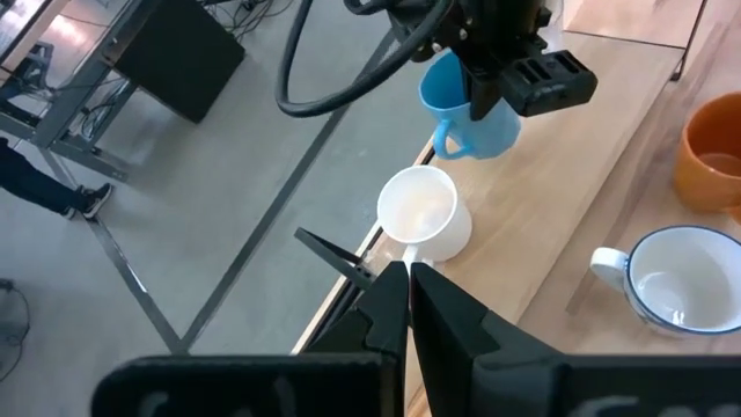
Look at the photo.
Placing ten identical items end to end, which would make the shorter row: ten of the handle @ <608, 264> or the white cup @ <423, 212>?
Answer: The handle.
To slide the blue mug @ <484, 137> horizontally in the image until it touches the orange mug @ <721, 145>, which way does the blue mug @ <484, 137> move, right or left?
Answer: Right.
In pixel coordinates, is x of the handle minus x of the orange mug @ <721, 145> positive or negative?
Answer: Negative.
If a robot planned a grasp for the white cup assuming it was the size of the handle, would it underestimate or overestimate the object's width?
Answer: Underestimate.
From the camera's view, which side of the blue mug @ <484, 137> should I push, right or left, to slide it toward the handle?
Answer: Left.
